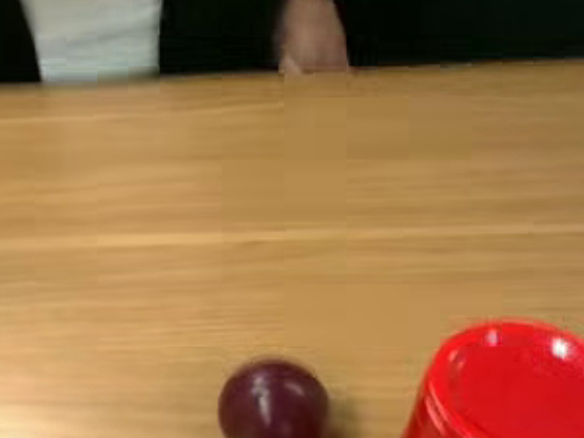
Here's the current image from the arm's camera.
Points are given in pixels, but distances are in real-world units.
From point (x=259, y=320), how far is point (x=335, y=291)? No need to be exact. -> ~50 millimeters
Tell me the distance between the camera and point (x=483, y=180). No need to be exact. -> ~543 millimeters
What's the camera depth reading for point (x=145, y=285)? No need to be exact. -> ~461 millimeters
